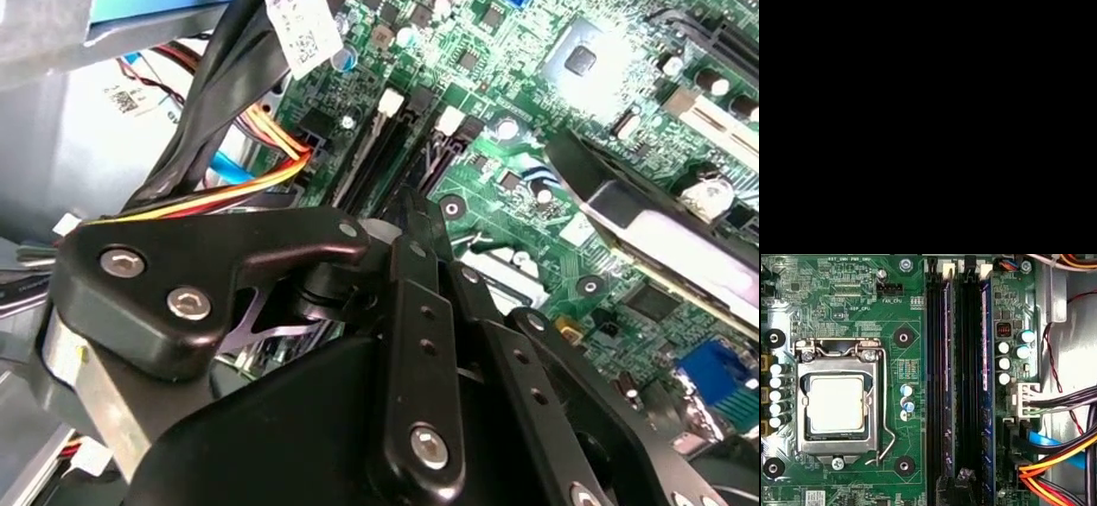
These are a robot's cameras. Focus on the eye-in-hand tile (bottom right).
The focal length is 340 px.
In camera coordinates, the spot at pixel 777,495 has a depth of 0.199 m.
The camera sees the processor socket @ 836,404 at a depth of 0.194 m.
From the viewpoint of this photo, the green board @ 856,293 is 0.198 m away.
